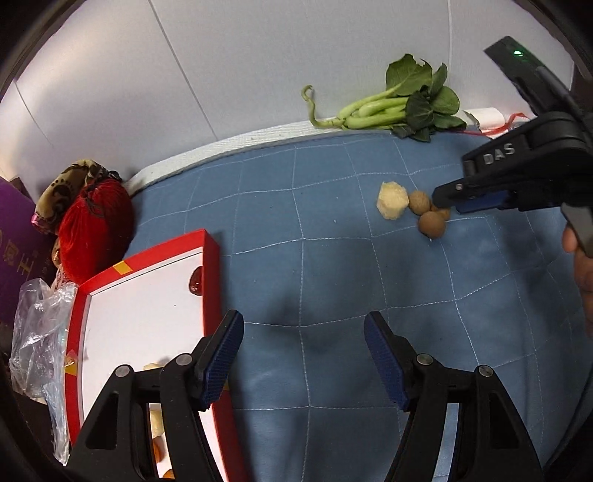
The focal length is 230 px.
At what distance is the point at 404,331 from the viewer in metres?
0.146

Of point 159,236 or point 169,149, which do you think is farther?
point 169,149

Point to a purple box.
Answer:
(15,237)

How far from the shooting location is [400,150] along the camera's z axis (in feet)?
0.760

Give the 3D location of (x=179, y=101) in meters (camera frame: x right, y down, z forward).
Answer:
(-0.183, -0.227, 0.246)

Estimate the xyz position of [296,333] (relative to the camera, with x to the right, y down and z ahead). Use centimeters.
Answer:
(-0.4, 5.8, 16.0)

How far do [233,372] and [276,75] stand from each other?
33.8cm

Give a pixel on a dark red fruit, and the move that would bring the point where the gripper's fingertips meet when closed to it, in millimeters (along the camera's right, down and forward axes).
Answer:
[196,282], offset (-88, -11, 45)

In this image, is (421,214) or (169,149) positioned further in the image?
(169,149)

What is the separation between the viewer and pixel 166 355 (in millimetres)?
160

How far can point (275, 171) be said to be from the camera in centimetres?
24.7

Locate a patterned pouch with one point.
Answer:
(70,185)

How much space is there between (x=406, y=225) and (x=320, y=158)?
4.91 inches

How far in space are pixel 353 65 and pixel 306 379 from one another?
13.88 inches

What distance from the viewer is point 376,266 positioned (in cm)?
17.5

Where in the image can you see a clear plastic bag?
(40,333)

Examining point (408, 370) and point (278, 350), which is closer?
point (408, 370)

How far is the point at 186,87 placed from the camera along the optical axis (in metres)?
0.229

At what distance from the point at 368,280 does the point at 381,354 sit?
0.286ft

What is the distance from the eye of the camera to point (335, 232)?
19.6 cm

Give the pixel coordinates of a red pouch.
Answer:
[96,230]

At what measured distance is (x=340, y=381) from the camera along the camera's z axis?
136 mm
